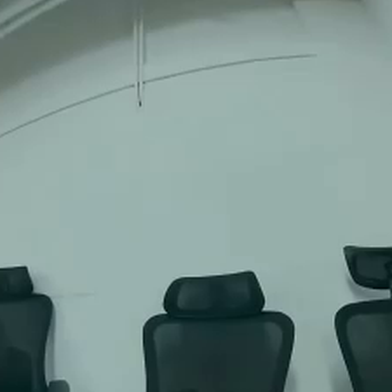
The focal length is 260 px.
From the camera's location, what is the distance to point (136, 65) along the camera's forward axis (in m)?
1.45

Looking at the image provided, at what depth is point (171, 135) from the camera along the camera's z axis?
4.095 feet

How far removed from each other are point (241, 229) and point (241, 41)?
1006 mm

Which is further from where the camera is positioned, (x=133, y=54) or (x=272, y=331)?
(x=133, y=54)

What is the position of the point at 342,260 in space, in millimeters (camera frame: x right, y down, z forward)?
(568, 219, 940)

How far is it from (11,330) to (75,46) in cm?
175.4

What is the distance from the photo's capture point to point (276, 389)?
60.7cm

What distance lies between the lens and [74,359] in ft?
3.15

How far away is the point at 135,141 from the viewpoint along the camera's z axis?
127.2 cm

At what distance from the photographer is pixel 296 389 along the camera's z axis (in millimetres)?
796

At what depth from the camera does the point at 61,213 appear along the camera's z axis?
1.22m

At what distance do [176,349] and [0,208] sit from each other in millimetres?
1290

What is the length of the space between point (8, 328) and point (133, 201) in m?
0.83

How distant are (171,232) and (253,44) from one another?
105.5 cm

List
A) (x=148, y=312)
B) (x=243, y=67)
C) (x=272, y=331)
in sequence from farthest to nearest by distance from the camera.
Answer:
1. (x=243, y=67)
2. (x=148, y=312)
3. (x=272, y=331)

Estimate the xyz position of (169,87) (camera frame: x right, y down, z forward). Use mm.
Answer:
(-122, -544, 1348)

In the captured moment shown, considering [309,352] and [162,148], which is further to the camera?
[162,148]

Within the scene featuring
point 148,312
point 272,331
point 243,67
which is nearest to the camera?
point 272,331

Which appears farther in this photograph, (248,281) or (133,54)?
(133,54)

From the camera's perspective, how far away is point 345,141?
109.7 centimetres

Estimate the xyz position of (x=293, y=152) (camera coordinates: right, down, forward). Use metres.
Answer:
(0.404, -0.192, 1.120)

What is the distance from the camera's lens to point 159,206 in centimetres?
113.9

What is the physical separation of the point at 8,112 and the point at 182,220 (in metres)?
1.46
